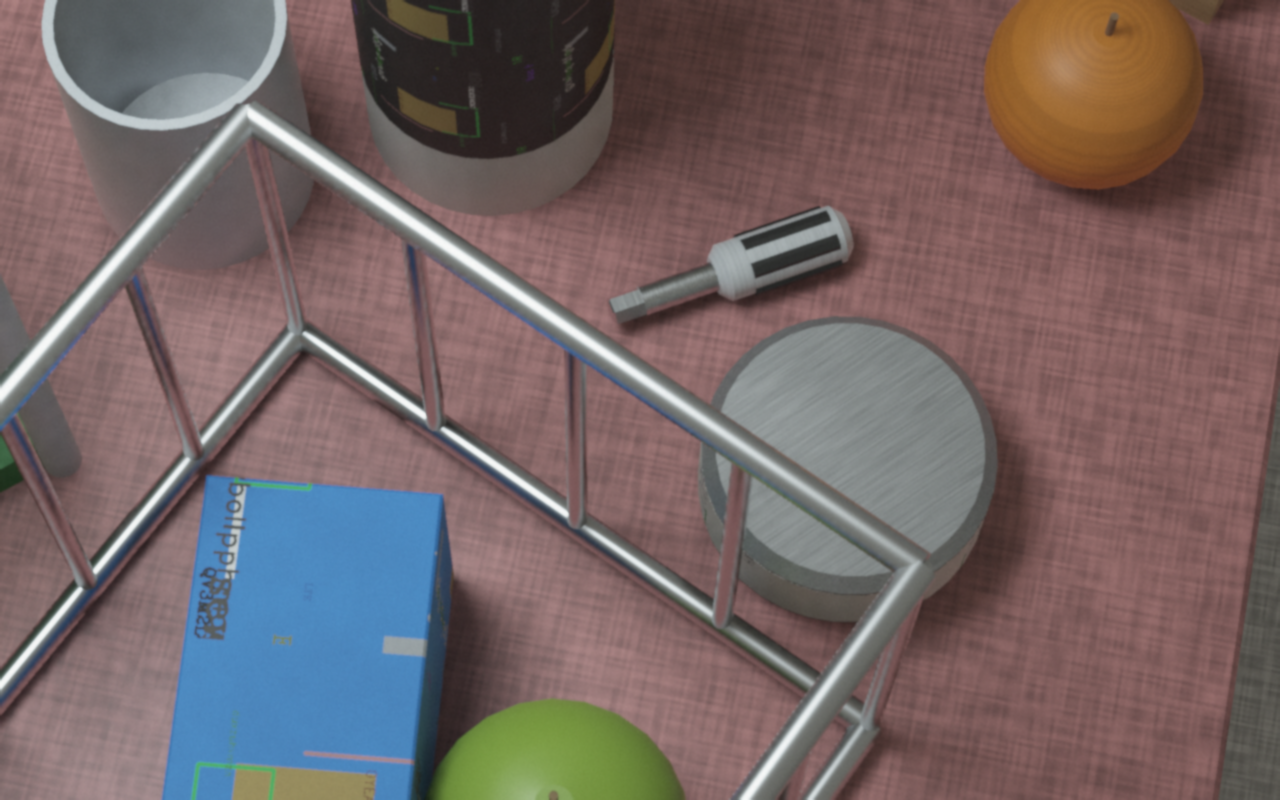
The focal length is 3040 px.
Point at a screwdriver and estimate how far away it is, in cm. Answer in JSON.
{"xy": [749, 264], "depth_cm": 90.5}
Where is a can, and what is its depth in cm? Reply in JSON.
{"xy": [862, 442], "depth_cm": 86.6}
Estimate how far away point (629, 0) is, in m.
0.957
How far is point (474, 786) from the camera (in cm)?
80.0
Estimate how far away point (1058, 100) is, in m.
0.888
